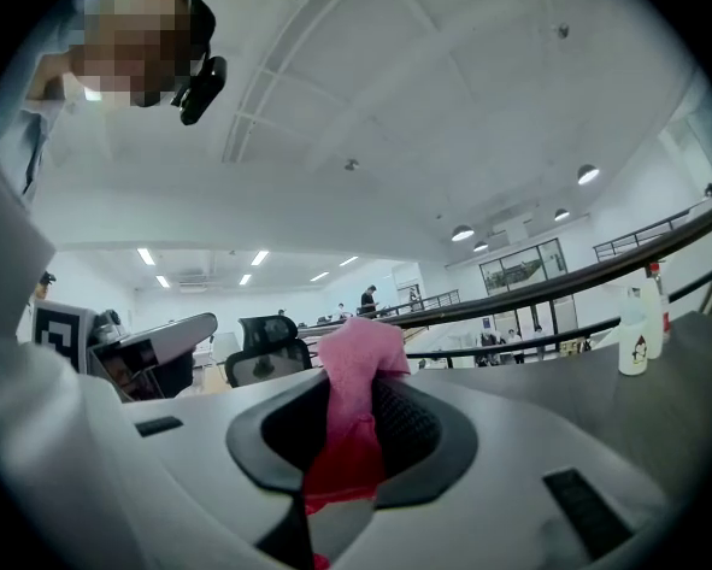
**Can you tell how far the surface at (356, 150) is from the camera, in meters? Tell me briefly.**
In camera coordinates, the surface at (356, 150) has a depth of 2.496 meters.

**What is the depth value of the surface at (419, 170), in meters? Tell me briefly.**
In this image, the depth of the surface at (419, 170) is roughly 3.106 meters.

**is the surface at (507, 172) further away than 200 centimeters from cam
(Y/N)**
Y

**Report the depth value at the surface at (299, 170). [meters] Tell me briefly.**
Along the camera's viewing axis, the surface at (299, 170) is 2.631 meters out.

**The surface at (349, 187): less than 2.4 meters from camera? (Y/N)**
N

